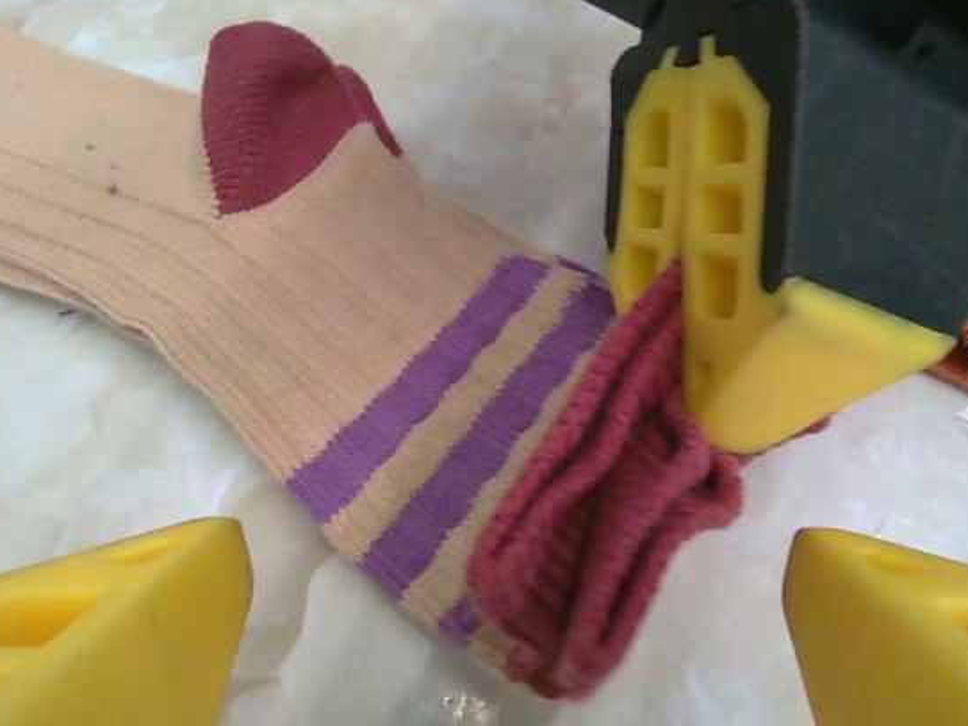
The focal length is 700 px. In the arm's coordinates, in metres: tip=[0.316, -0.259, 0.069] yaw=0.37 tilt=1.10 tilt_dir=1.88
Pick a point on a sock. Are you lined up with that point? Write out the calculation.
Sock: pixel (439, 382)
Going straight down, the gripper lands at: (513, 572)
Error right in the picture ≈ -0.013 m
Error up in the picture ≈ 0.055 m
Picture right, in the arm's axes = (cos(yaw), sin(yaw)) = (cos(0.37), sin(0.37)) = (0.932, 0.362)
Picture up, in the arm's axes = (-sin(yaw), cos(yaw)) = (-0.362, 0.932)
Move = error right * picture right + error up * picture up = -0.013 * (0.932, 0.362) + 0.055 * (-0.362, 0.932) = (-0.032, 0.047) m
Goal = tip + move = (0.316, -0.259) + (-0.032, 0.047) = (0.284, -0.212) m
Length of the move = sqrt((-0.032)^2 + 0.047^2) = 0.057 m
Lined up (within 0.02 m)? 0.057 >= 0.02, so no
